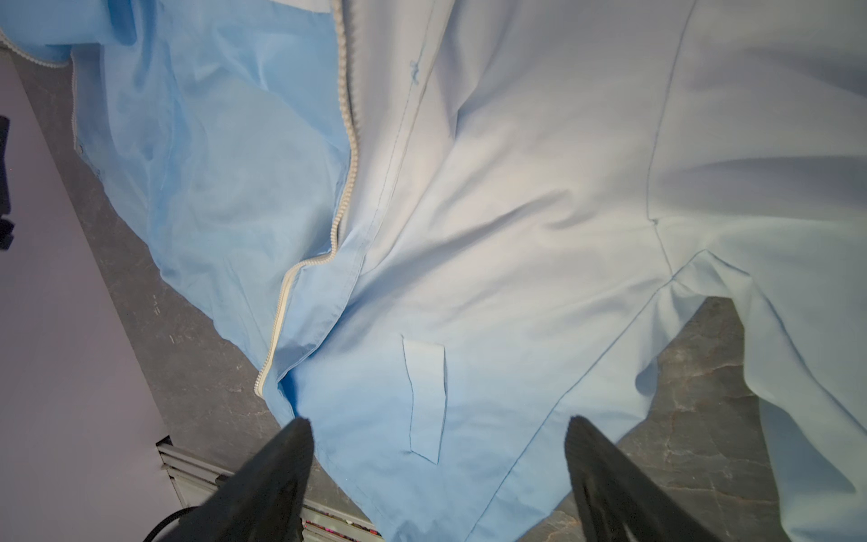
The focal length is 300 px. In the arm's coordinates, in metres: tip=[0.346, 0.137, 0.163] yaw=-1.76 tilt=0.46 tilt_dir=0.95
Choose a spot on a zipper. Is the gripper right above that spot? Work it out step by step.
Zipper: pixel (323, 258)
Spot straight below the gripper: (509, 297)
Offset right in the picture ~ -0.130 m
Offset up in the picture ~ 0.015 m
Picture right, in the arm's axes = (cos(yaw), sin(yaw)) = (cos(-1.76), sin(-1.76)) = (-0.188, -0.982)
Picture up, in the arm's axes = (-sin(yaw), cos(yaw)) = (0.982, -0.188)
Move = offset right * picture right + offset up * picture up = -0.130 * (-0.188, -0.982) + 0.015 * (0.982, -0.188) = (0.039, 0.125) m
Target = tip + move = (0.346, 0.137) + (0.039, 0.125) = (0.385, 0.262) m
Distance to move = sqrt(0.039**2 + 0.125**2) = 0.131 m
Lined up (within 0.02 m)? 0.131 >= 0.02, so no
